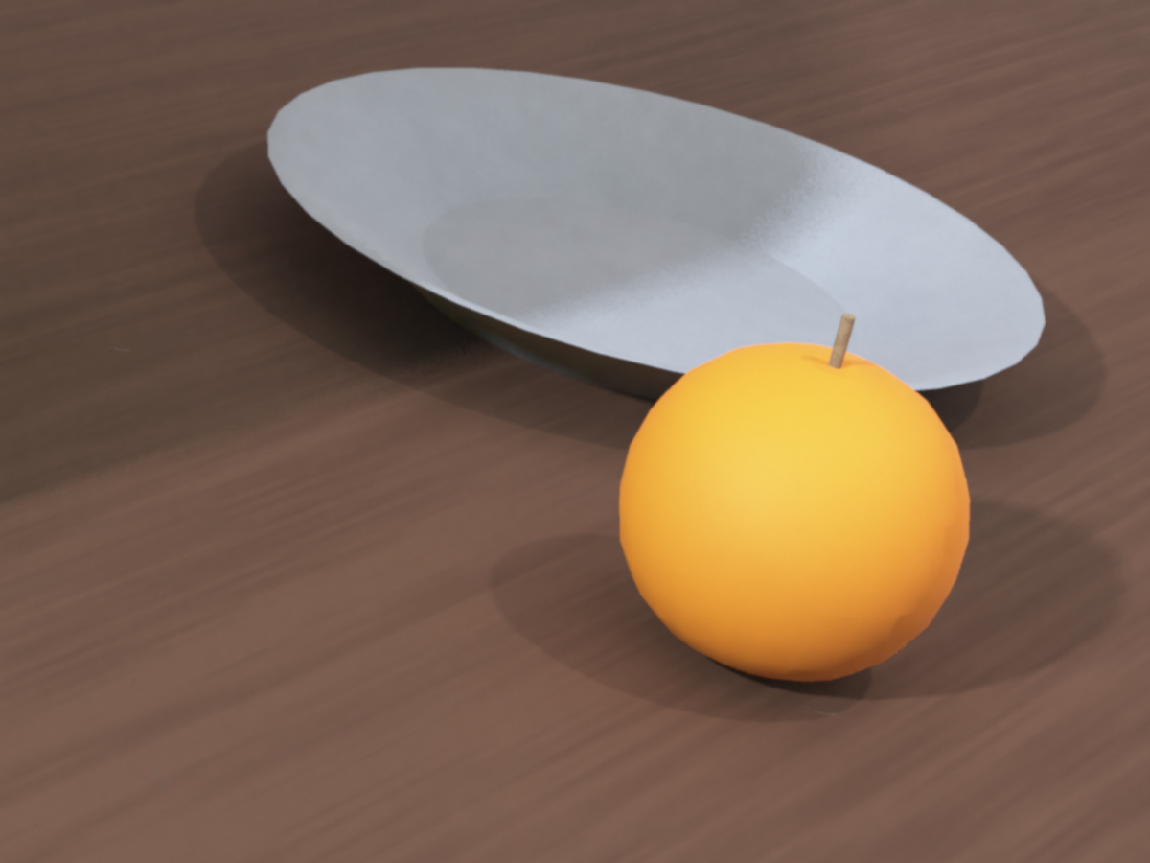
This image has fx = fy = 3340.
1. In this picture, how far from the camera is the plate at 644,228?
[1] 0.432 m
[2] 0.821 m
[2]
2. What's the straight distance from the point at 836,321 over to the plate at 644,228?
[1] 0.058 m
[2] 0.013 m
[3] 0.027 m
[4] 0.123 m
[1]
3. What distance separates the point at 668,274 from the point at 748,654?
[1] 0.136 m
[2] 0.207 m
[2]
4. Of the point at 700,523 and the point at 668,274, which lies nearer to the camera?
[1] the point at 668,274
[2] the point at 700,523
[2]
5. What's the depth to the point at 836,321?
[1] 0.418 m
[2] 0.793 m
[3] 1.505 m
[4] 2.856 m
[2]
